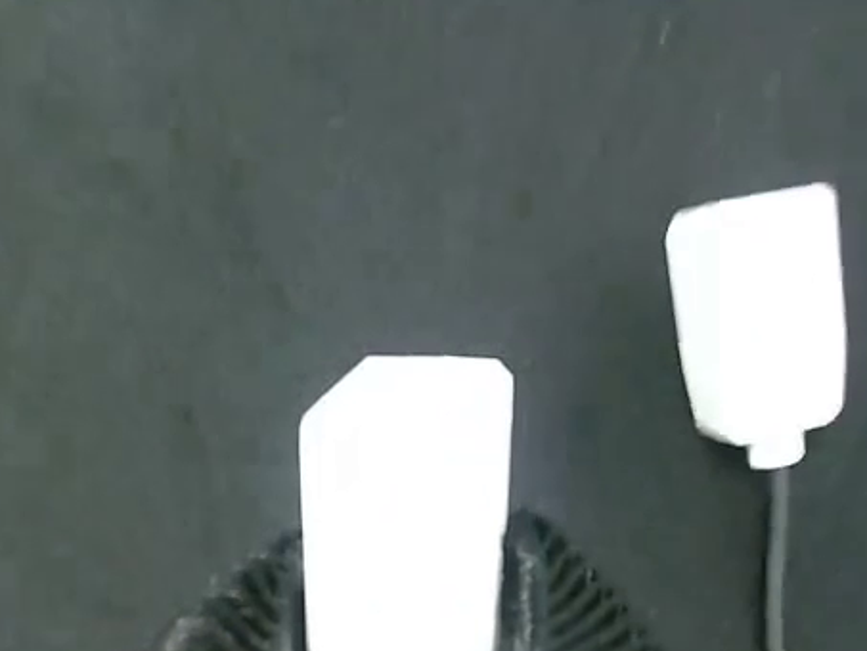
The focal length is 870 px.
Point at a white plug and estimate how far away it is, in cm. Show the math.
Location: (753, 261)
Opposite edges: (748, 197), (778, 467)
Apparent size = sqrt((778 - 748)^2 + (467 - 197)^2) = 272 px
Actual size: about 5.8 cm
Depth = focal length * actual size / apparent size = 870 * 5.8 / 272 = 18.6 cm
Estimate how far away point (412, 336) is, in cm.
18.1
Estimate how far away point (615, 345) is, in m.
0.190
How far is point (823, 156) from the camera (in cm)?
19.4
